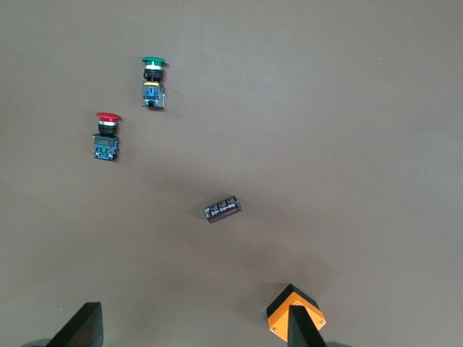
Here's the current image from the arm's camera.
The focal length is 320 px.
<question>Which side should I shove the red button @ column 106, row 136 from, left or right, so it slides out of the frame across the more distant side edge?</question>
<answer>left</answer>
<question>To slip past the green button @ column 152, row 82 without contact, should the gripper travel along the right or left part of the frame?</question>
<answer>right</answer>
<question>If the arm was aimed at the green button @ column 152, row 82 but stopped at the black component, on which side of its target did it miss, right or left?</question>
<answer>right</answer>
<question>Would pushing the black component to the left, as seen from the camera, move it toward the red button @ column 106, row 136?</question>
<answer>yes</answer>
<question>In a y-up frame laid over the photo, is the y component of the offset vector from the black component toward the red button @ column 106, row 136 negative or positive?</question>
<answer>positive</answer>
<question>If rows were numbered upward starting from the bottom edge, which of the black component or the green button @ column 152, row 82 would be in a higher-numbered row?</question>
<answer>the green button</answer>
